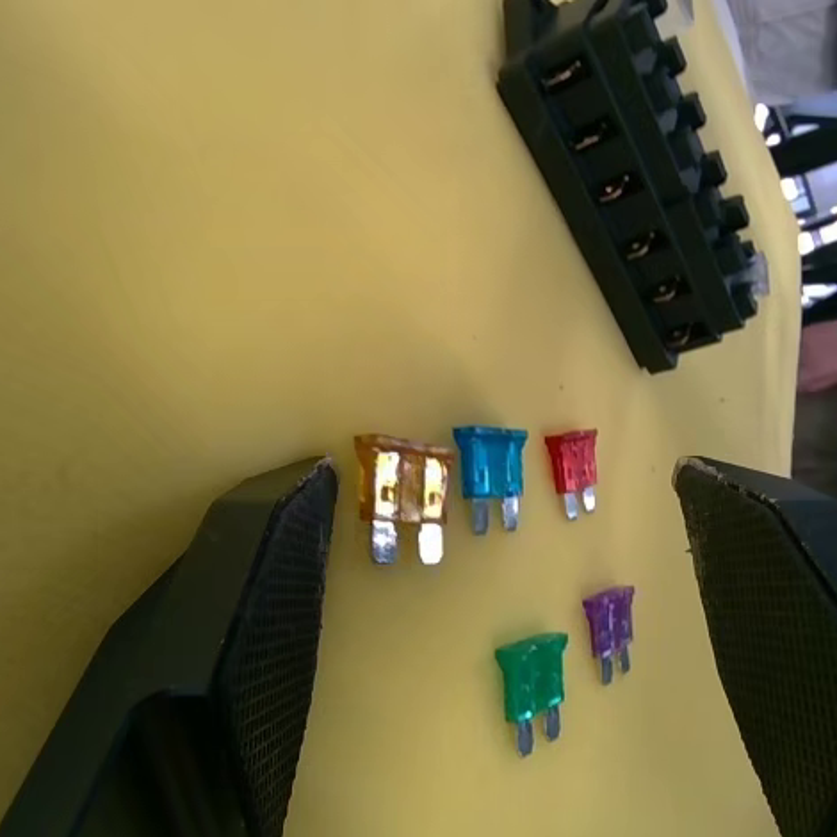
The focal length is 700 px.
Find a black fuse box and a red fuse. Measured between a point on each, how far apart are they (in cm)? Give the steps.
Black fuse box: pixel (604, 116), depth ~ 16.8 cm
Red fuse: pixel (572, 449), depth ~ 15.4 cm
Gap across the image ~ 8.1 cm
Depth gap = 16.8 - 15.4 = 1.4 cm
Straight-line distance = sqrt(gap across the image**2 + depth gap**2) = sqrt(8.1**2 + 1.4**2) = 8.2 cm
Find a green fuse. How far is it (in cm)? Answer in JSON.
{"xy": [533, 659], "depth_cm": 12.4}
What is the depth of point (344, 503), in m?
0.10
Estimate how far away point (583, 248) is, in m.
0.19
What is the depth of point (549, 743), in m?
0.13
